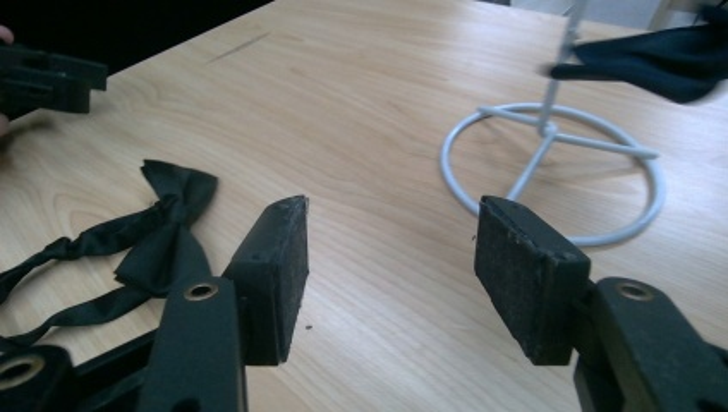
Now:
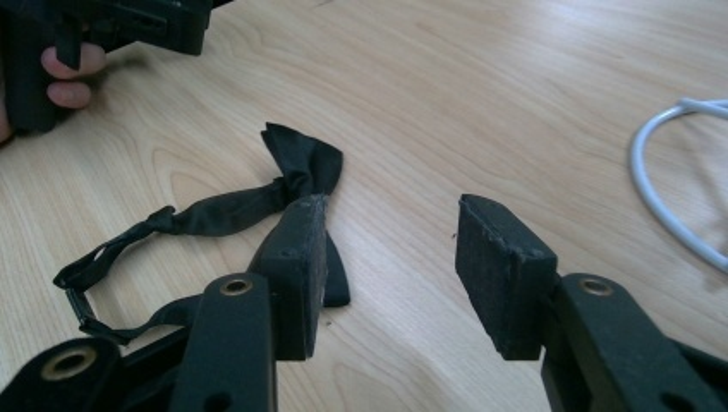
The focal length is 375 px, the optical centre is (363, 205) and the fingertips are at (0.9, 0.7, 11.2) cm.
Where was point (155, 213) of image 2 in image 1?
[51, 244]
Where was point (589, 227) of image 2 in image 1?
[405, 207]
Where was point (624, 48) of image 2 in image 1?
[448, 73]
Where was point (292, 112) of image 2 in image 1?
[180, 151]
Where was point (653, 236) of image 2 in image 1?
[449, 207]
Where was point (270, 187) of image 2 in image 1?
[149, 210]
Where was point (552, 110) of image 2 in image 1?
[389, 125]
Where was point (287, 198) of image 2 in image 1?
[164, 216]
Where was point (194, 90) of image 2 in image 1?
[96, 142]
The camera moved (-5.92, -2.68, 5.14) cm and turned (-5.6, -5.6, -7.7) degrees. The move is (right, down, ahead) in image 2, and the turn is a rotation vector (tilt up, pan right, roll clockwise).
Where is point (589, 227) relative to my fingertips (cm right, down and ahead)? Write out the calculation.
Match in image 1: (405, 207)
Lens distortion: small
Without the rotation = (405, 207) rotated by (5.6, 5.6, 7.7) degrees = (445, 178)
Parallax in x = 445 - 589 = -144 px
Pixels from centre = 445 - 363 = 82 px
Depth = (focal length * move right - pixels from centre * move ahead) / parallax = (375 * (-5.92) - 82 * 5.14) / (-144) = (-2220 - 421.48) / (-144) = -2641.48 / (-144) = 18.3 cm
Right of the camera ≈ 11.2 cm
Down from the camera ≈ 1.1 cm
From the fingertips = (right, down, depth) - fingertips = (11.2, 1.1, 18.3) - (0.9, 0.7, 11.2) = (10.3, 0.4, 7.1) cm
Would the fingertips close on that exact spot? no
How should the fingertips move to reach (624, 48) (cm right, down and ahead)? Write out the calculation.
Match in image 1: (448, 73)
Lens distortion: small
Without the rotation = (448, 73) rotated by (5.6, 5.6, 7.7) degrees = (513, 42)
Parallax in x = 513 - 624 = -111 px
Pixels from centre = 513 - 363 = 150 px
Depth = (focal length * move right - pixels from centre * move ahead) / parallax = (375 * (-5.92) - 150 * 5.14) / (-111) = (-2220 - 771) / (-111) = -2991 / (-111) = 26.9 cm
Right of the camera ≈ 19.0 cm
Down from the camera ≈ -11.4 cm
From the fingertips = (right, down, depth) - fingertips = (19.0, -11.4, 26.9) - (0.9, 0.7, 11.2) = (18.1, -12.1, 15.7) cm
Would the fingertips close on that exact spot? no
